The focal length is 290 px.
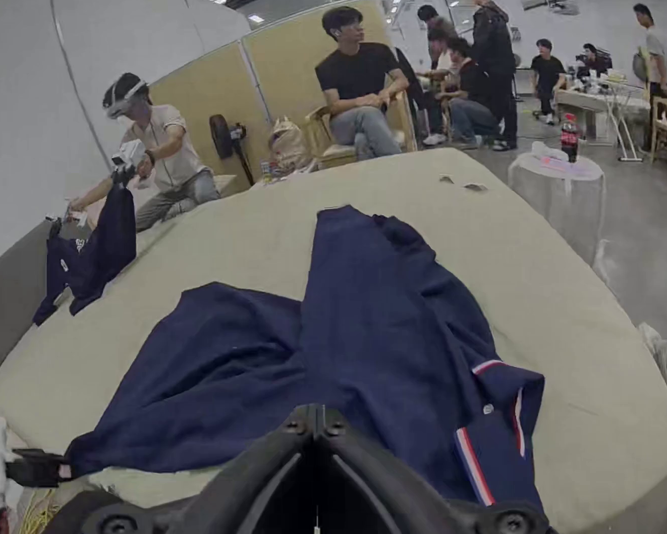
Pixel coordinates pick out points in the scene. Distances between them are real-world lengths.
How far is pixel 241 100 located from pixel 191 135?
48.5 centimetres

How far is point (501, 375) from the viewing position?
244 mm

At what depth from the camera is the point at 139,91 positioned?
1.10 m

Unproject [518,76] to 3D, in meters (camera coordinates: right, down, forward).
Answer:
(4.459, -4.568, 4.981)

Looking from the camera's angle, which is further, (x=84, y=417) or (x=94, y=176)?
(x=94, y=176)

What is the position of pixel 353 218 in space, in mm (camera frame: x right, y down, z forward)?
(43, -100, 590)

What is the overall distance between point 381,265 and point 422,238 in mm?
110

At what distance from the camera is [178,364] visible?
0.38m

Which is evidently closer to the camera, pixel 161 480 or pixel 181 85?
pixel 161 480

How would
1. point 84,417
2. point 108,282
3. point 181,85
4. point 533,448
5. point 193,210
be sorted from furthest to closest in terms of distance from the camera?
point 181,85, point 193,210, point 108,282, point 84,417, point 533,448

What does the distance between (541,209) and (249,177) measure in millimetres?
1962

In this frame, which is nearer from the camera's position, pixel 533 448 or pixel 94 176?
pixel 533 448

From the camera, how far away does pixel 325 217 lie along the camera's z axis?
64.8 centimetres

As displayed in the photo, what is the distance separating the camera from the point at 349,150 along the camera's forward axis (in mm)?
1513

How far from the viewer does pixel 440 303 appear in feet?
1.19

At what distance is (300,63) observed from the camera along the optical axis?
1.71 metres

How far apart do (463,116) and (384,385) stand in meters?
2.86

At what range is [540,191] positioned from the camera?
2.453 ft

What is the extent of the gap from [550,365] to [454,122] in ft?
9.18

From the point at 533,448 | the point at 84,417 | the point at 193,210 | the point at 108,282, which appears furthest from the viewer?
the point at 193,210

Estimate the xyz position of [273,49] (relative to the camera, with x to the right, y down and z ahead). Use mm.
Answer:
(-395, -1559, 1650)

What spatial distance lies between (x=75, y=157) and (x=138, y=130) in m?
0.58

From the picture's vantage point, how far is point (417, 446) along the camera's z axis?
221mm
